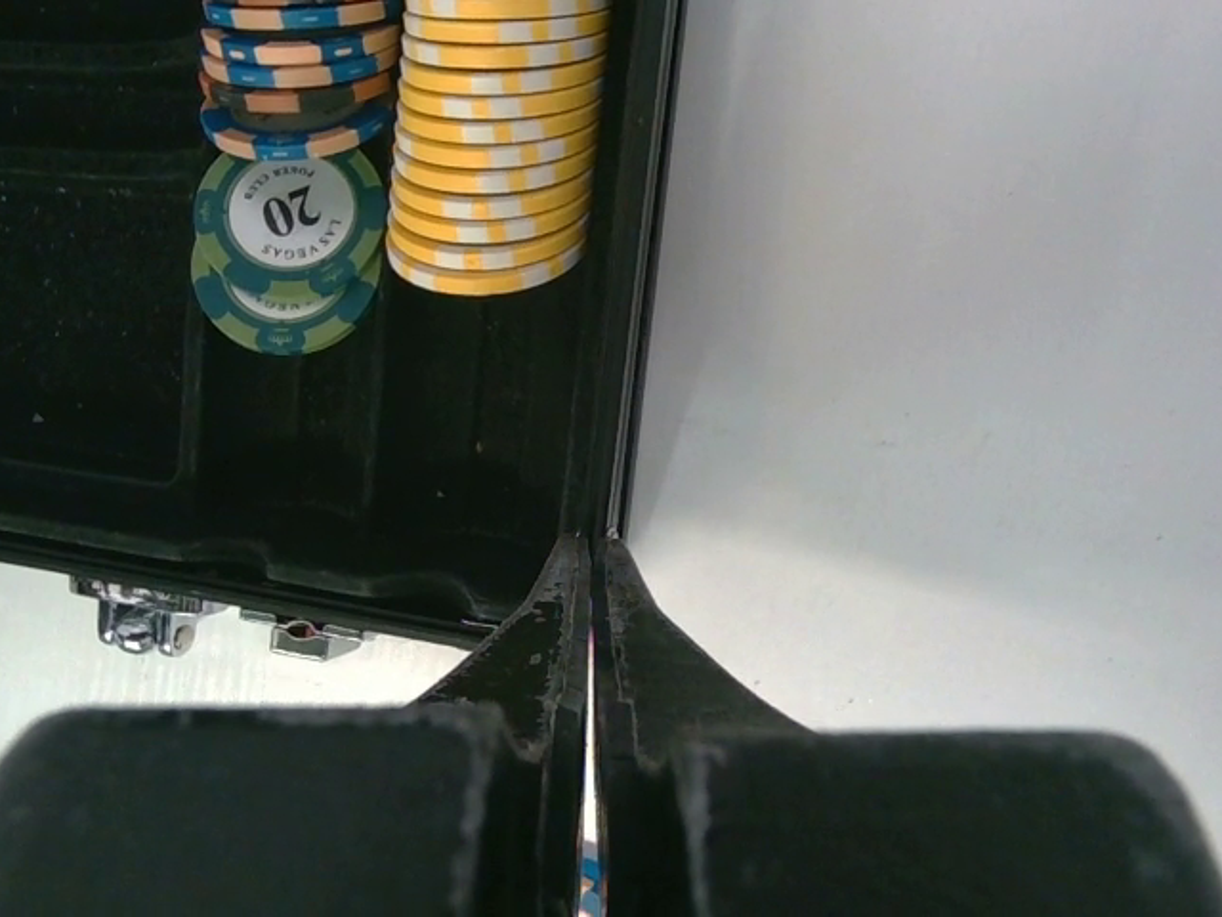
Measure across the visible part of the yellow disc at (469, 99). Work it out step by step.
True span ≈ 3.7 cm
Endpoints: (401, 99), (596, 100)
Span in the image = sqrt((596 - 401)^2 + (100 - 99)^2) = 195 px
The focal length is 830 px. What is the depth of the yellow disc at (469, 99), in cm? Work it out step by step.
Depth = focal length * true span / span in the image = 830 * 3.7 / 195 = 15.7 cm
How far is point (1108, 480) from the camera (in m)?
0.167
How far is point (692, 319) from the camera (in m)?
0.182
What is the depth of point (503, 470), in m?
0.185
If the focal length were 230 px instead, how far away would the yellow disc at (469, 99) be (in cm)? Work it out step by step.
Depth = focal length * true span / span in the image = 230 * 3.7 / 195 = 4.4 cm
